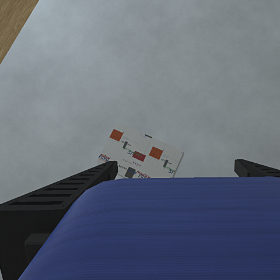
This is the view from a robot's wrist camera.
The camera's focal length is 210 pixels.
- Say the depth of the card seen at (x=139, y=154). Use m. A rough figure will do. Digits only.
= 0.24
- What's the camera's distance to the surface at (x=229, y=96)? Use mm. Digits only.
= 244
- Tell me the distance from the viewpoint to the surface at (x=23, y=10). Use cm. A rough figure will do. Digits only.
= 130
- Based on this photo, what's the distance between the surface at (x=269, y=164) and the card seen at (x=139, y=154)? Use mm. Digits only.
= 143
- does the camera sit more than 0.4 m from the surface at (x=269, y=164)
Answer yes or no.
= no
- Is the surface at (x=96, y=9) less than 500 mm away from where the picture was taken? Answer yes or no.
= yes
